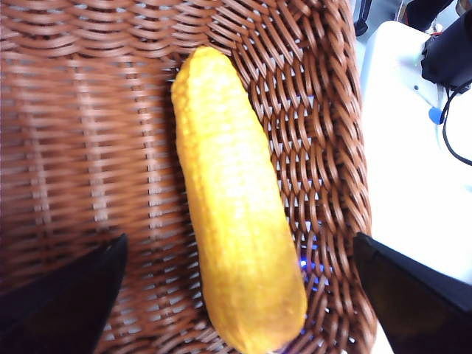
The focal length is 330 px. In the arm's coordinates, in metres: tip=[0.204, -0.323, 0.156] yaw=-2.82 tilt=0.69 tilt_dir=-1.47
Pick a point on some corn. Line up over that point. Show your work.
Corn: at (254, 295)
Going straight down, the gripper lands at: (238, 247)
Offset right in the picture ≈ 0.006 m
Offset up in the picture ≈ -0.019 m
Picture right, in the arm's axes = (cos(yaw), sin(yaw)) = (cos(-2.82), sin(-2.82)) = (-0.949, -0.316)
Picture up, in the arm's axes = (-sin(yaw), cos(yaw)) = (0.316, -0.949)
Move = offset right × picture right + offset up × picture up = 0.006 × (-0.949, -0.316) + (-0.019) × (0.316, -0.949) = (-0.012, 0.016) m
Target = tip + move = (0.204, -0.323) + (-0.012, 0.016) = (0.192, -0.307) m
Distance to move = √((-0.012)² + 0.016²) = 0.02000 m
Lined up before moving (within 0.02 m)? 0.02000 ≥ 0.02, so no
